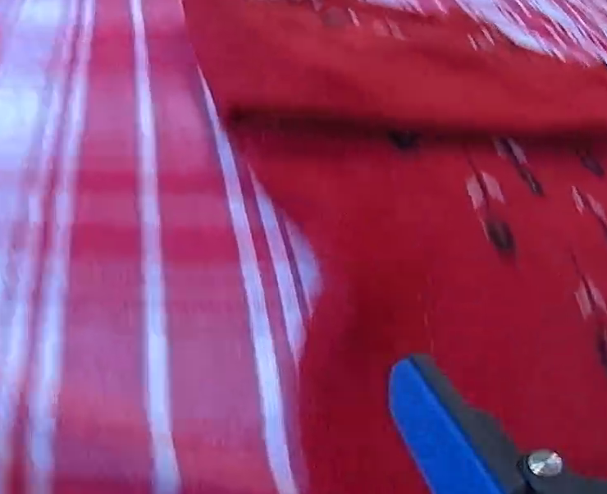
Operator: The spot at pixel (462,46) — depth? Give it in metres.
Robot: About 0.406 metres.
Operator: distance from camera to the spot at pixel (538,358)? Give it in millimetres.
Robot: Depth: 214 millimetres.
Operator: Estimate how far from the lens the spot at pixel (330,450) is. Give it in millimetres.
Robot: Depth: 172 millimetres.
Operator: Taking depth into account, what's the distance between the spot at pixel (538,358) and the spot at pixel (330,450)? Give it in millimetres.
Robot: Around 111 millimetres.
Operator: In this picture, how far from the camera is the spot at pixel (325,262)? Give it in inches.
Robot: Around 8.9 inches.
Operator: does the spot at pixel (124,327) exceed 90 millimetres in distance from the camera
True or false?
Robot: true
